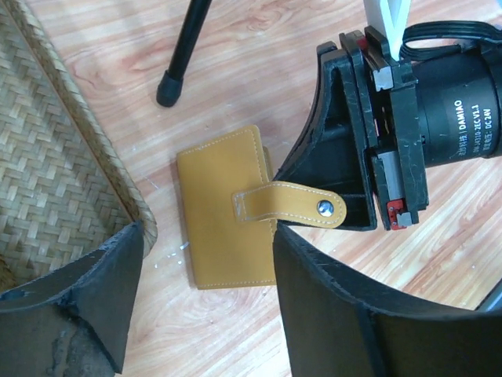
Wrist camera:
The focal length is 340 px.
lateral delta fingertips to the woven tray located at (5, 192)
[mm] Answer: left by 137 millimeters
